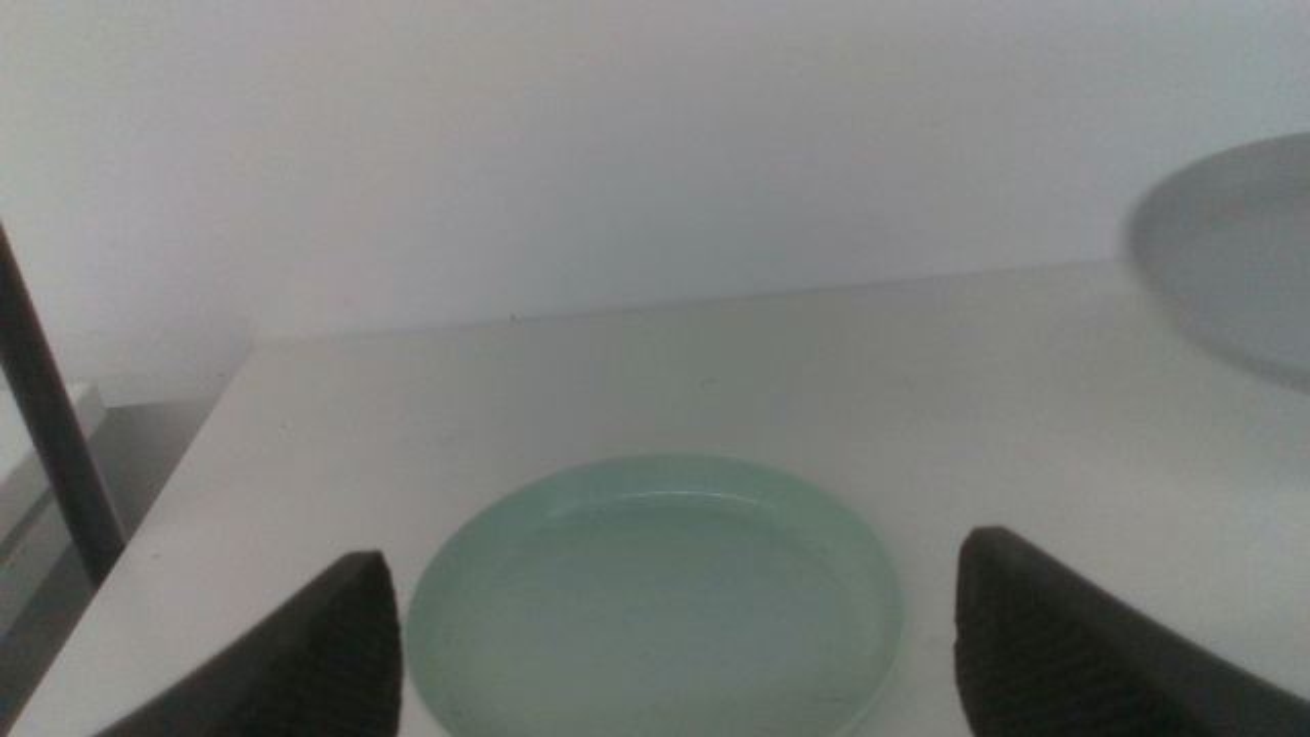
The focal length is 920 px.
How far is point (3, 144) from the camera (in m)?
0.57
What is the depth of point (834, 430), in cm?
49.4
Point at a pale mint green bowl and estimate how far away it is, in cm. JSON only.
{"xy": [662, 596], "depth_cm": 37.7}
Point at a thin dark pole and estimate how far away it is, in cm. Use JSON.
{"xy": [25, 349], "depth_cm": 39.1}
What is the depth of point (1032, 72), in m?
0.61
